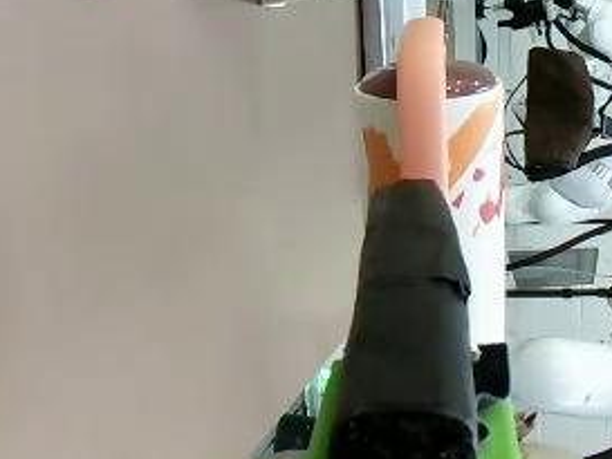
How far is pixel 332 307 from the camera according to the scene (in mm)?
788

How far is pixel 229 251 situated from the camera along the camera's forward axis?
1.802ft

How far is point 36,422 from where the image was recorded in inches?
13.48

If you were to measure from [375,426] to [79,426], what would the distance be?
0.31 m

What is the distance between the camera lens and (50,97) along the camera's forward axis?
1.146 ft

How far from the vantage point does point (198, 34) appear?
1.615 ft

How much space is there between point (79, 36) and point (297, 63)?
12.85 inches

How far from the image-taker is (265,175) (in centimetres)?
61.3

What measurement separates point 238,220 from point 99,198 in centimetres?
18.0

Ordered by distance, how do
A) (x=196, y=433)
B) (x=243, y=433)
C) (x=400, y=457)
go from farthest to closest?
(x=243, y=433)
(x=196, y=433)
(x=400, y=457)

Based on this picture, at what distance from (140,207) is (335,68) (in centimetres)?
39.9

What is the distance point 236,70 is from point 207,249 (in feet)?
0.42

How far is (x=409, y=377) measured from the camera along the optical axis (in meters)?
0.10

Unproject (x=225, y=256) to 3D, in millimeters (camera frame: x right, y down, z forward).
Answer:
(-54, 18, 544)

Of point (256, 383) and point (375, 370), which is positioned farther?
point (256, 383)

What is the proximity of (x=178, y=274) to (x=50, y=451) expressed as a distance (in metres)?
0.15

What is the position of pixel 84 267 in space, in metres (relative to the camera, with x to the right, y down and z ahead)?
(-0.106, 0.019, 0.380)

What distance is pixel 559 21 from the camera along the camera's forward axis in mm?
2239

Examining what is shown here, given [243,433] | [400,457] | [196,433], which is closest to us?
[400,457]

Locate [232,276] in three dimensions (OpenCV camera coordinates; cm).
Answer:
(-5.1, 3.3, 55.6)

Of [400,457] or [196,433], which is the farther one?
[196,433]

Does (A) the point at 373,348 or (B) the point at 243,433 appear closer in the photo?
(A) the point at 373,348

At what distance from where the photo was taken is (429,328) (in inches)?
4.54
